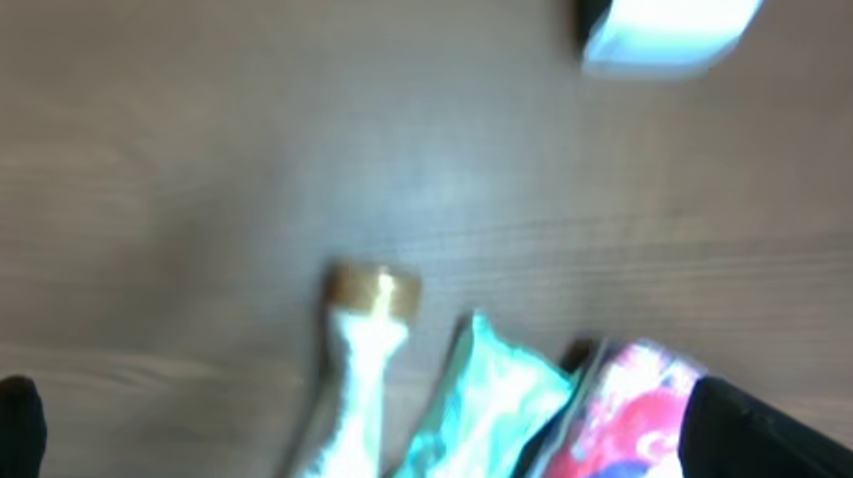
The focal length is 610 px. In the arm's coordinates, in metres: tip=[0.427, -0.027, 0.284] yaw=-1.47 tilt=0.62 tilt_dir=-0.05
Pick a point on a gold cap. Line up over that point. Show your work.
Gold cap: at (372, 289)
Where the gripper would land: (299, 321)
Offset right in the picture ≈ 0.042 m
Offset up in the picture ≈ 0.020 m
Picture right, in the arm's axes = (cos(yaw), sin(yaw)) = (cos(-1.47), sin(-1.47)) = (0.101, -0.995)
Picture up, in the arm's axes = (-sin(yaw), cos(yaw)) = (0.995, 0.101)
Move = offset right × picture right + offset up × picture up = 0.042 × (0.101, -0.995) + 0.020 × (0.995, 0.101) = (0.024, -0.040) m
Target = tip + move = (0.427, -0.027) + (0.024, -0.040) = (0.451, -0.067) m
Length of the move = √(0.024² + (-0.040)²) = 0.047 m
Lined up before moving (within 0.02 m)? 0.047 ≥ 0.02, so no
